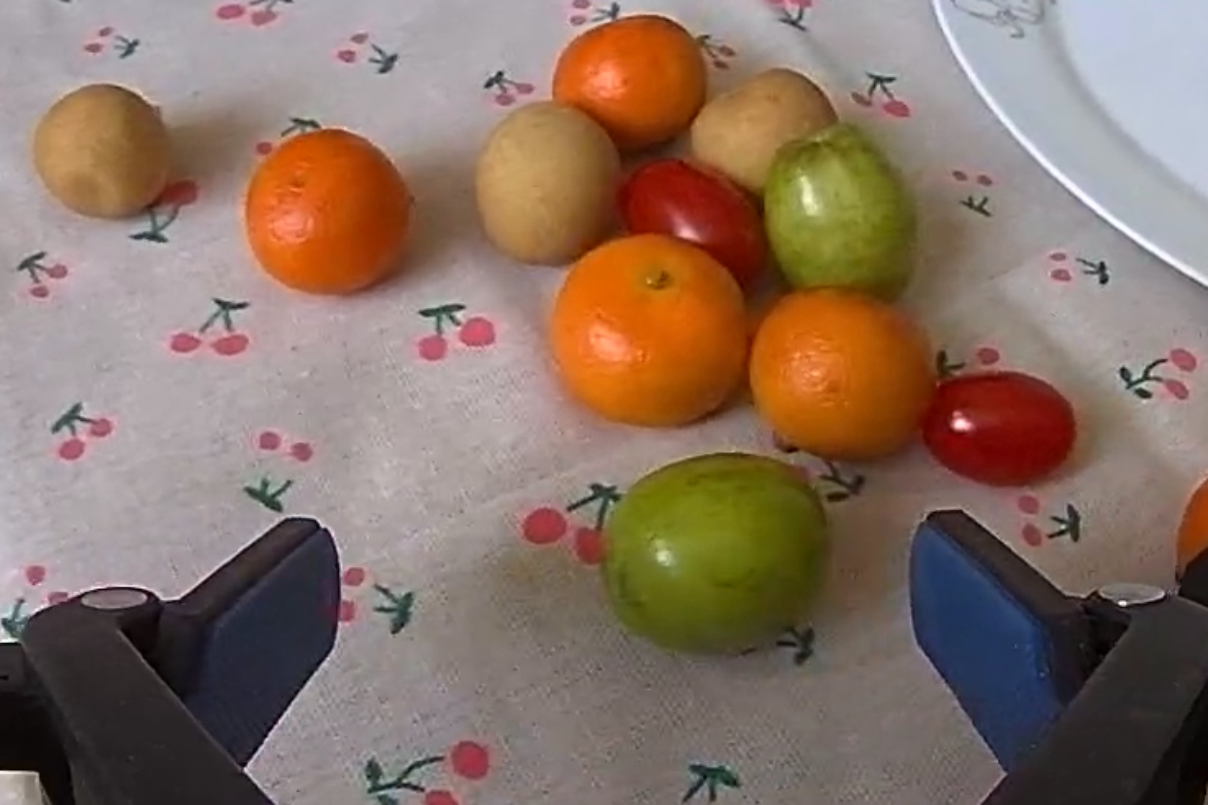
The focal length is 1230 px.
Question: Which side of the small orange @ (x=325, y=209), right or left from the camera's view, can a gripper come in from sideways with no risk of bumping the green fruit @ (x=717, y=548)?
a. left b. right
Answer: a. left

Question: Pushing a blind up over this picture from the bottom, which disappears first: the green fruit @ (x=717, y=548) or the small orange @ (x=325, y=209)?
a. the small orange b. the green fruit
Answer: b. the green fruit

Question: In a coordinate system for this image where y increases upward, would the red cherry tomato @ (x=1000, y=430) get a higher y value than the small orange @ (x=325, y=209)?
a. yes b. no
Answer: b. no

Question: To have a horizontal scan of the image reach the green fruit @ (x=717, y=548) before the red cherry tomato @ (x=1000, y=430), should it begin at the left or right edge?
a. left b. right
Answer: a. left

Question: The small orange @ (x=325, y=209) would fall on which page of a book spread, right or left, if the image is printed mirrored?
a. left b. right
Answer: b. right

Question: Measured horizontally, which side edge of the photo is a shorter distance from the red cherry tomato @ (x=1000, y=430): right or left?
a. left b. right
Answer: b. right

